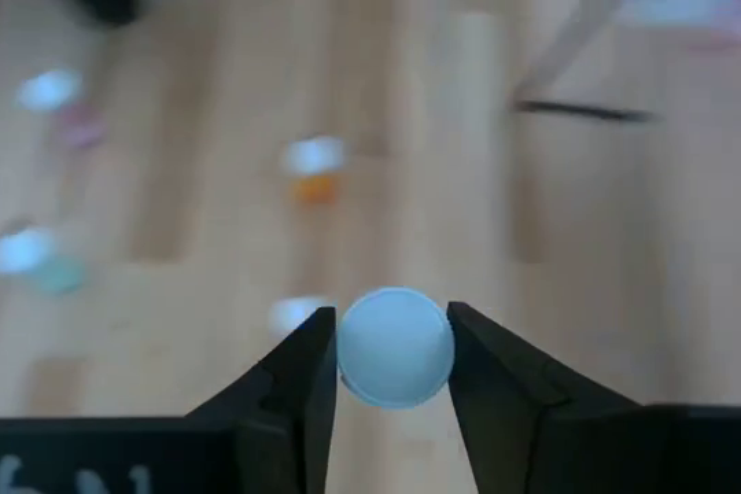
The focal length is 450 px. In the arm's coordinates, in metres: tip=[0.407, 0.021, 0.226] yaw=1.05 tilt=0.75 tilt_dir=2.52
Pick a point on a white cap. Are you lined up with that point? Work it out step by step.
White cap: at (394, 328)
Going straight down, the gripper lands at: (388, 325)
Error right in the image ≈ -0.002 m
Error up in the image ≈ -0.005 m
Image right, in the arm's axes = (cos(yaw), sin(yaw)) = (cos(1.05), sin(1.05)) = (0.498, 0.867)
Image up, in the arm's axes = (-sin(yaw), cos(yaw)) = (-0.867, 0.498)
Move = error right × image right + error up × image up = -0.002 × (0.498, 0.867) + (-0.005) × (-0.867, 0.498) = (0.003, -0.004) m
Target = tip + move = (0.407, 0.021) + (0.003, -0.004) = (0.410, 0.017) m
Length of the move = √(0.003² + (-0.004)²) = 0.005 m
Lined up (within 0.02 m)? 0.005 < 0.02, so yes
